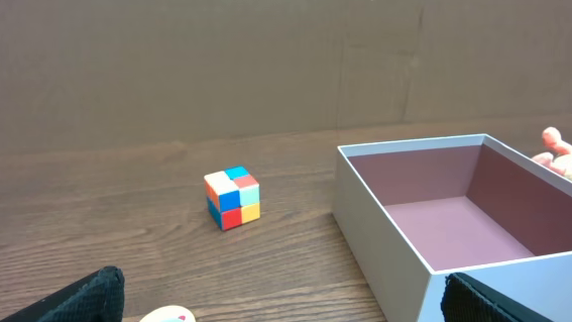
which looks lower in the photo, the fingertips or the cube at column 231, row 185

the fingertips

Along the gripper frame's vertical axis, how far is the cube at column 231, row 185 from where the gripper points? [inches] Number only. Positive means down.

4.3

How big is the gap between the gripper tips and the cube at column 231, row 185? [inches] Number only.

11.1

